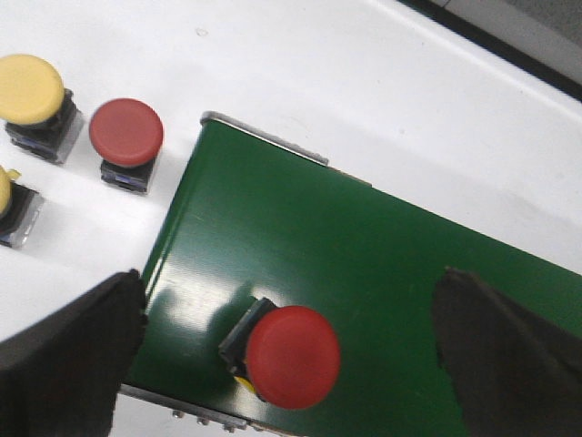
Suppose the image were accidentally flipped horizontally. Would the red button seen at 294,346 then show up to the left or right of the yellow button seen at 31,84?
Left
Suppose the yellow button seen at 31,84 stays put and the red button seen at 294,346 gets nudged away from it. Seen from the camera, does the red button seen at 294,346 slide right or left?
Right
